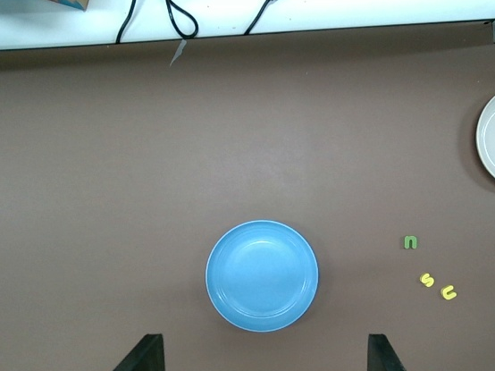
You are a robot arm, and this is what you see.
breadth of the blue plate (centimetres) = 20.0
